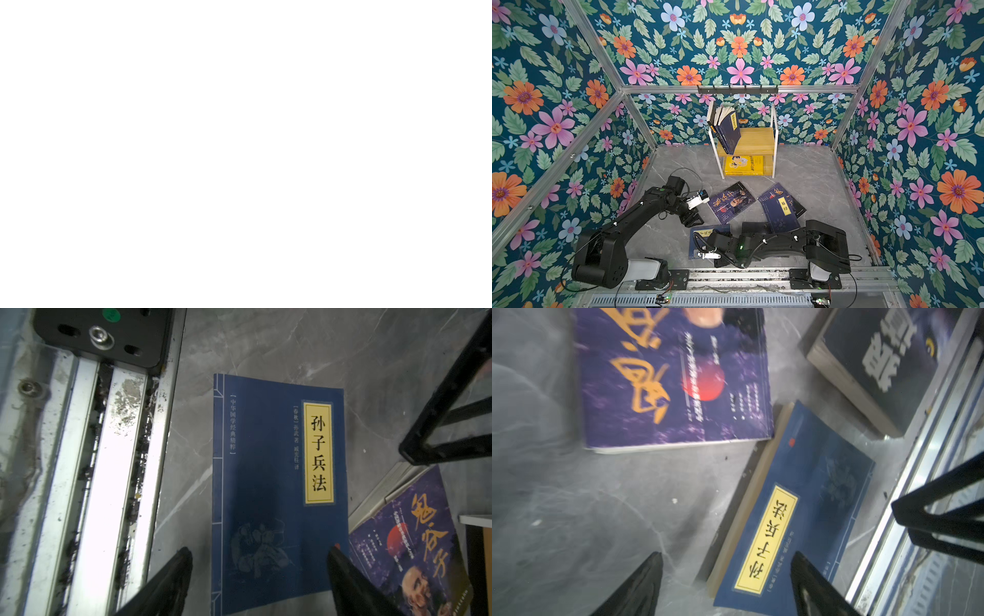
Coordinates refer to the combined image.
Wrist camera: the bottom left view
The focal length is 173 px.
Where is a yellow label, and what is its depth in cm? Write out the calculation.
Position in the image: (319, 454)
Opposite edges: (317, 403), (319, 502)
Span in the image = √((319 - 317)² + (502 - 403)²) = 99 px
Actual span ≈ 9.2 cm
Distance = focal length · actual span / span in the image = 173 · 9.2 / 99 = 16.1 cm
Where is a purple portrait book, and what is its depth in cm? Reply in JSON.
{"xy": [415, 548], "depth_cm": 21.0}
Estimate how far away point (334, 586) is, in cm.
8.4
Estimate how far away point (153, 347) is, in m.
0.129
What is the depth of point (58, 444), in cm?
11.3
